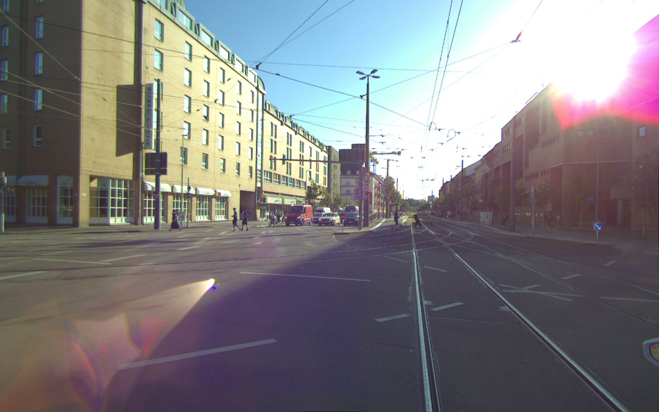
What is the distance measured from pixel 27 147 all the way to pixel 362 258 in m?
31.0

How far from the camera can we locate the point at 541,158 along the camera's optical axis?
54314 millimetres

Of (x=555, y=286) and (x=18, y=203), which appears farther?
(x=18, y=203)

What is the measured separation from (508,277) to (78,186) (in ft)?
95.1

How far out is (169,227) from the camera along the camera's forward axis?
2857 centimetres

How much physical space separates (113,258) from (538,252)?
46.9ft

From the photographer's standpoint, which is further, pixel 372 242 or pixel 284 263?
pixel 372 242

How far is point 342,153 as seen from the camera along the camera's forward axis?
28257 millimetres

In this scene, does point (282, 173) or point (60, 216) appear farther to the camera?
point (282, 173)

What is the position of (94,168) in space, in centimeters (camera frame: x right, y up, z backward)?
(-1850, 302, -2636)

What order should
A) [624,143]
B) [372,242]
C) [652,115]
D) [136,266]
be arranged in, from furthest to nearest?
1. [624,143]
2. [652,115]
3. [372,242]
4. [136,266]

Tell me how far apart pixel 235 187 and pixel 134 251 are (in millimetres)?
37215

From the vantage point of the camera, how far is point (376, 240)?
628 inches

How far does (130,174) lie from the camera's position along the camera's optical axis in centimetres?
2979

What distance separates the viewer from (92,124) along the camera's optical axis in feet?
86.0

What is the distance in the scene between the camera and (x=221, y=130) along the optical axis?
43.6 metres

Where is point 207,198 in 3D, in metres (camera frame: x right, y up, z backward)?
(-15.33, 1.17, -41.60)

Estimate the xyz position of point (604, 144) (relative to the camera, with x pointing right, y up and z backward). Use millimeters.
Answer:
(36423, 8229, -45231)

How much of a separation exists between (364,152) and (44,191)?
1058 inches

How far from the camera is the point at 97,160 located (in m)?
26.6

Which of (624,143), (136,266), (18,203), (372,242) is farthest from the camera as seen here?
(624,143)

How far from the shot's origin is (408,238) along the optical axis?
1788 cm

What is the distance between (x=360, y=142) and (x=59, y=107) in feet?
76.5
